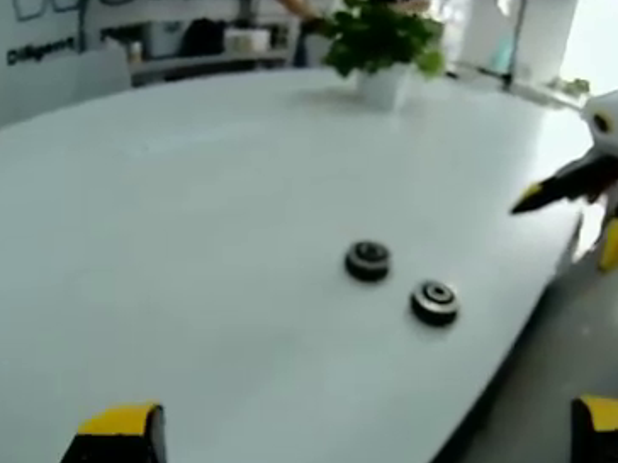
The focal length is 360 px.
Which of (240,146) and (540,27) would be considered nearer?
(240,146)

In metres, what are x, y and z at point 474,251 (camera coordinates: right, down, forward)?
(0.184, 0.023, 0.374)

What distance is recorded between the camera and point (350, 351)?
0.257 meters

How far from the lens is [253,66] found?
2.699m

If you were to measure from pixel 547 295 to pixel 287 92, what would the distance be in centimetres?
86.7

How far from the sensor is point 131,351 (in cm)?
24.1

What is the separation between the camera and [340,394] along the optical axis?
0.738 feet

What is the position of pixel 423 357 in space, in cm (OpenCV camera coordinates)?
(8.5, 9.6, 25.3)

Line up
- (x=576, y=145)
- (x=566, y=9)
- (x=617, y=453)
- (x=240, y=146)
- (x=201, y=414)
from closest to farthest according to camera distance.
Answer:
(x=617, y=453) → (x=201, y=414) → (x=240, y=146) → (x=576, y=145) → (x=566, y=9)

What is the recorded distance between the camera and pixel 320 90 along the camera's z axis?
104.1cm

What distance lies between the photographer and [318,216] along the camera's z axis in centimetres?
41.5

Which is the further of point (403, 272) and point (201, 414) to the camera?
point (403, 272)

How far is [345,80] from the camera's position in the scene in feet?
4.040

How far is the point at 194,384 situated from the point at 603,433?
23.3cm

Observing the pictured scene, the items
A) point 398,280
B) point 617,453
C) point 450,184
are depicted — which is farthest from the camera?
point 450,184

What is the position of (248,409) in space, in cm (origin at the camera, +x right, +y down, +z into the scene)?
(-4.2, 11.4, 21.2)

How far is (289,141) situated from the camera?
2.061ft

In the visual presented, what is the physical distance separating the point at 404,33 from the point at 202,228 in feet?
2.347

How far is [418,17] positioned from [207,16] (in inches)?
86.25

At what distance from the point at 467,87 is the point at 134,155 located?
1.556m

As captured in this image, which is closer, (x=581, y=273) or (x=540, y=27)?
(x=581, y=273)

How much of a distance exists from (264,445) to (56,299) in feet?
0.768

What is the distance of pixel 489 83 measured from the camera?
1796 mm
